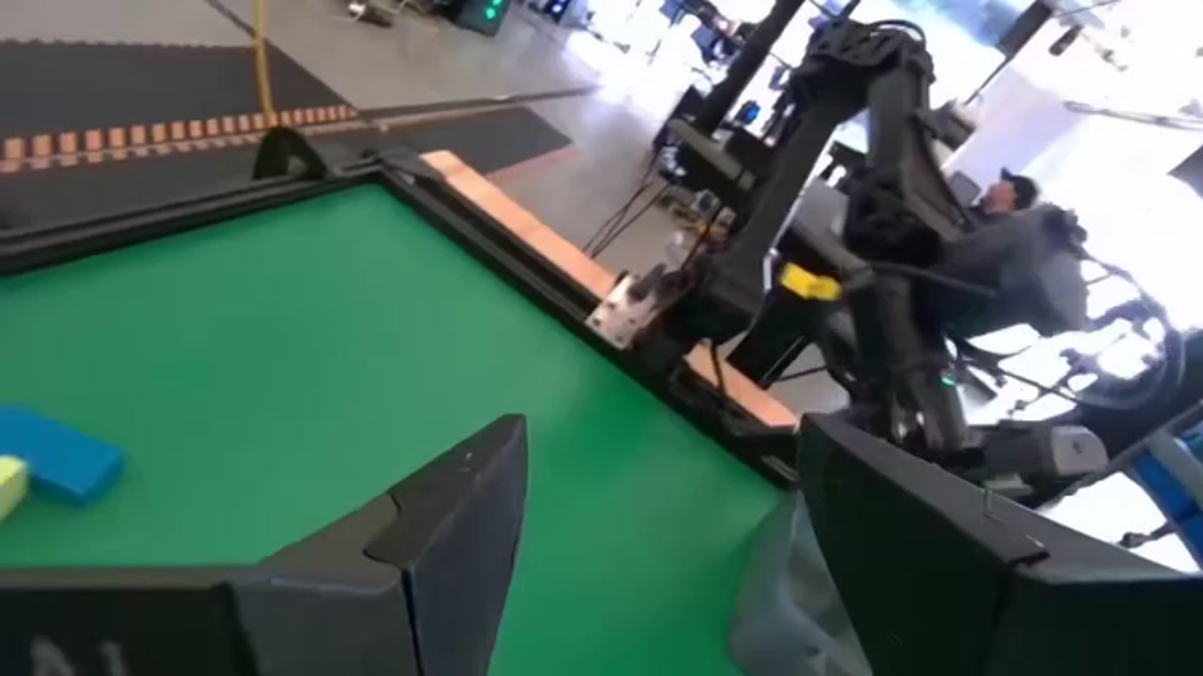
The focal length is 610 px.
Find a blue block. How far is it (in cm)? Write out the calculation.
Pixel: (55, 460)
Endpoints: (41, 487), (66, 427)
Size in pixels = √((66 − 41)² + (487 − 427)²) = 65 px
True size ≈ 3.2 cm
Depth = focal length × true size ÷ size in pixels = 610 × 3.2 ÷ 65 = 30.0 cm
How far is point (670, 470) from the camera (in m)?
0.582
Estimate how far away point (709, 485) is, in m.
0.598
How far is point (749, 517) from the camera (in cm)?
59.4
